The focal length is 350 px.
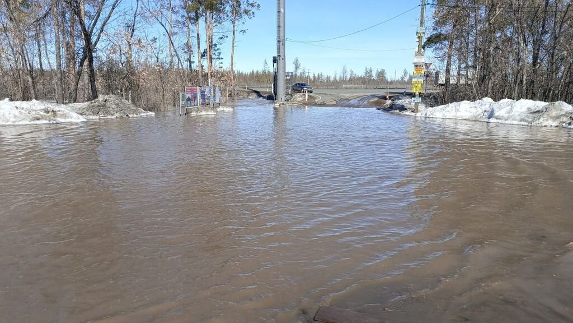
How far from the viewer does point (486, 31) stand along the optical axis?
25.0 m

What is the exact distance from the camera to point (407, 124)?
18.4 metres

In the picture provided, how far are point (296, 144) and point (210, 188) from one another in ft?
17.9

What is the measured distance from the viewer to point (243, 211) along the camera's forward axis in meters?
5.23

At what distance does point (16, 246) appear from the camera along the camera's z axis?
402 centimetres

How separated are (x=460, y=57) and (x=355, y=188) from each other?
2527cm

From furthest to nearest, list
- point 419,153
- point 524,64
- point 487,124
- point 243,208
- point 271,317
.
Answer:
point 524,64 > point 487,124 > point 419,153 > point 243,208 > point 271,317

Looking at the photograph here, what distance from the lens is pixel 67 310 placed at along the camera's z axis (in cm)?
290

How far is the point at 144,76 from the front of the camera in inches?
1126

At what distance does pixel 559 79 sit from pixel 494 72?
13.0ft

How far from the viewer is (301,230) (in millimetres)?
4512

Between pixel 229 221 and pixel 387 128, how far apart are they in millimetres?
13235

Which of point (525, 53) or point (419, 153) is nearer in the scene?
point (419, 153)

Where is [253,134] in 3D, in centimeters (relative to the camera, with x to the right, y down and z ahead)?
(-132, -107, 1402)

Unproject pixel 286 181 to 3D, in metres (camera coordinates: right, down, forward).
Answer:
(-0.01, 0.39, 6.78)

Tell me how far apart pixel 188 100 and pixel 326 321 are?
22246 mm

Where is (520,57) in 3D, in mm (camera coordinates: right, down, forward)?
(15016, -6672, 22766)

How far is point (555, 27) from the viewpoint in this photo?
21.5 meters

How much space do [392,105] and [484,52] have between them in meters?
7.64

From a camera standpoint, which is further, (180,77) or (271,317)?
(180,77)

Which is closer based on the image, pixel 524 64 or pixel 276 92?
pixel 524 64

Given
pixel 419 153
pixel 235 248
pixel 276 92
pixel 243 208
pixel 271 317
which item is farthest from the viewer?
pixel 276 92

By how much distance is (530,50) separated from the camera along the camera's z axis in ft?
79.6
